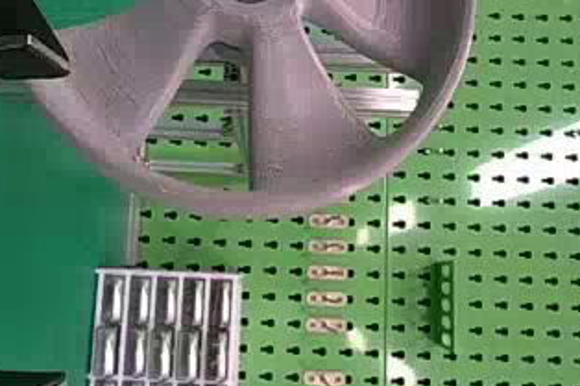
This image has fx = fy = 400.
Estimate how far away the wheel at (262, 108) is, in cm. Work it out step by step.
True span ≈ 22.5 cm
Opposite edges: (45, 108), (446, 108)
Apparent span = 446 - 45 = 401 px
Distance = focal length × true span / apparent span = 400 × 22.5 / 401 = 22.4 cm
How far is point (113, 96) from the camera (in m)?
0.24
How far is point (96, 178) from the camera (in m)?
0.60
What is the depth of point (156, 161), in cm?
77.0
